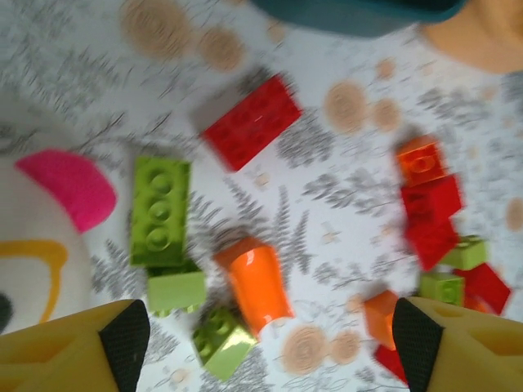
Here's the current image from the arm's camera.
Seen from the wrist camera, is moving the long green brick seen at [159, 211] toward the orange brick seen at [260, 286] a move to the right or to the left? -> right
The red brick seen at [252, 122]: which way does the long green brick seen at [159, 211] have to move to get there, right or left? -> right
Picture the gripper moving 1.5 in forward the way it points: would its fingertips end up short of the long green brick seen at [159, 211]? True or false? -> true
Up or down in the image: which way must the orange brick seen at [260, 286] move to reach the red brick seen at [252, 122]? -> up
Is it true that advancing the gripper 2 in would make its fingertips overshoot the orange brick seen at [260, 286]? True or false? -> false
